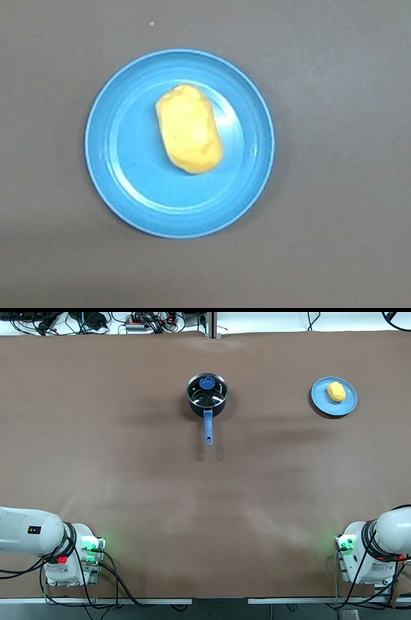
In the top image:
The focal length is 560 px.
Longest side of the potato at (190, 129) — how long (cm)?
approx. 9.2 cm
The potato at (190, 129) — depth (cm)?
approx. 56.5 cm
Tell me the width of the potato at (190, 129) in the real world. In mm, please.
approx. 59 mm
